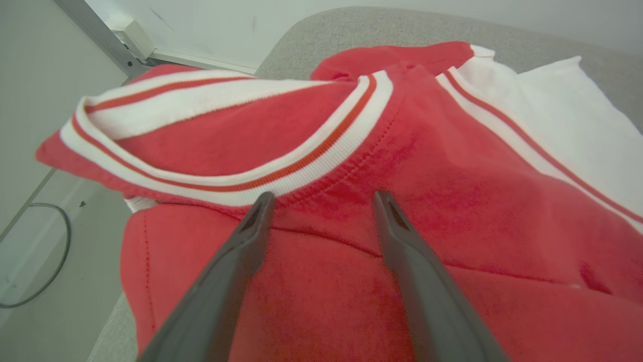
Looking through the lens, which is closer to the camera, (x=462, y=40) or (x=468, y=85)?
(x=468, y=85)

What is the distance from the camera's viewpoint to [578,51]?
17.8 centimetres

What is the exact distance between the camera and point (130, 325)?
12.7cm

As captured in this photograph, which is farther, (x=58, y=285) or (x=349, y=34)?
(x=58, y=285)

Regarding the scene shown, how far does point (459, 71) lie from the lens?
152 mm

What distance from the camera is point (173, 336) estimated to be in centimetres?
5.3

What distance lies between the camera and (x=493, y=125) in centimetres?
13.5

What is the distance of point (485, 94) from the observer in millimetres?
145

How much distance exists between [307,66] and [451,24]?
129mm

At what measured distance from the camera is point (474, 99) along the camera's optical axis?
14.2 centimetres

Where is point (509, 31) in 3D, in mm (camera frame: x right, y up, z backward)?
(154, 132, -192)

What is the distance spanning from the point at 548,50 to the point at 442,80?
0.359ft

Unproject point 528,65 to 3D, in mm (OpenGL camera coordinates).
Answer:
(149, 91, -168)

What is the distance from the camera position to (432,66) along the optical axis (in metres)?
0.158

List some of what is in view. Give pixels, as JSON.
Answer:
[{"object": "dark cable", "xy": [68, 238]}, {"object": "pale floor", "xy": [85, 291]}]

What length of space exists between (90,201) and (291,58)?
56.6 cm

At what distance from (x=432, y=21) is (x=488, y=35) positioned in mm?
47

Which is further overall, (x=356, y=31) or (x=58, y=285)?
(x=58, y=285)
